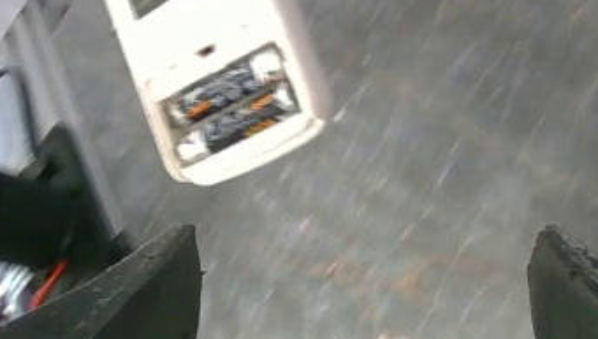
Question: The spot at pixel (493, 178) is how far from the camera in mm? Return JSON.
Answer: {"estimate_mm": 317}

Question: The spot at pixel (560, 206) is how far from the camera in mm? Return JSON.
Answer: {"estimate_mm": 291}

Question: The spot at pixel (415, 76) is how far from the camera in mm? Return JSON.
Answer: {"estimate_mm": 367}

Question: The spot at pixel (556, 218) is how far from the camera in mm? Return JSON.
Answer: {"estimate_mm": 290}

Question: The spot at pixel (597, 243) is how far from the camera in mm? Return JSON.
Answer: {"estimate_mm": 275}

Question: The spot at pixel (199, 74) is how far from the camera in mm? Return JSON.
Answer: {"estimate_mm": 215}

